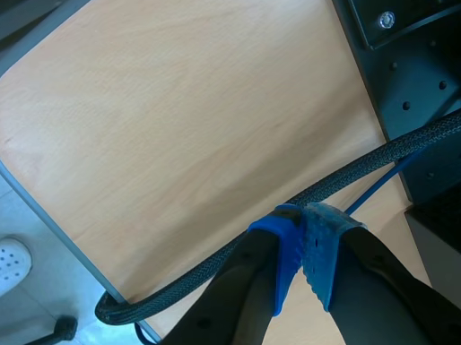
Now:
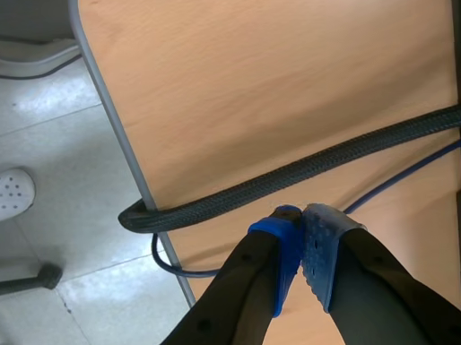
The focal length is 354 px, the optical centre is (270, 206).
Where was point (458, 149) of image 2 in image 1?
[397, 173]
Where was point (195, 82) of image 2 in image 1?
[127, 184]
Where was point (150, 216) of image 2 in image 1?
[122, 311]
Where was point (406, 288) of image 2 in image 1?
on the gripper
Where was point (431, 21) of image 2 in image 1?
[336, 68]
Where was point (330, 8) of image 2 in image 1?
[234, 84]
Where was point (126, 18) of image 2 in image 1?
[43, 146]
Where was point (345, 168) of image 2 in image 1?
hidden
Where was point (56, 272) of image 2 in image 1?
[71, 323]
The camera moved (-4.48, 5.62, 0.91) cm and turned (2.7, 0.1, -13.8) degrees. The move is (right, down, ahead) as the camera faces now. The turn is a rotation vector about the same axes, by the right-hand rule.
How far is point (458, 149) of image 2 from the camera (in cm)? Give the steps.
Same point in image 1: (397, 173)
Lens distortion: small
Without the rotation = (397, 173) rotated by (-2.7, -0.1, 13.8) degrees = (398, 221)
Disparity in y = 221 - 149 = 72 px
Pixels from centre = 221 - 206 = 15 px
Depth = (focal length × move down - pixels from centre × move ahead) / disparity = (354 × 5.62 - 15 × 0.91) / 72 = (1989.48 - 13.65) / 72 = 1975.83 / 72 = 27.4 cm
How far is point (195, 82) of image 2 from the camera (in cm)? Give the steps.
Same point in image 1: (127, 184)
Lens distortion: small
Without the rotation = (127, 184) rotated by (-2.7, -0.1, 13.8) degrees = (134, 167)
Disparity in y = 167 - 82 = 85 px
Pixels from centre = 167 - 206 = -39 px
Depth = (focal length × move down - pixels from centre × move ahead) / disparity = (354 × 5.62 - (-39) × 0.91) / 85 = (1989.48 - (-35.49)) / 85 = 2024.97 / 85 = 23.8 cm
